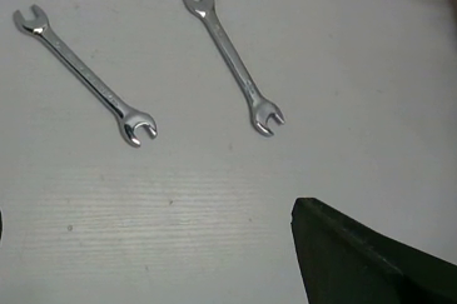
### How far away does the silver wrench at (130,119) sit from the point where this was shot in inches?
14.8 inches.

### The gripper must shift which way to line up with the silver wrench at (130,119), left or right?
Left.

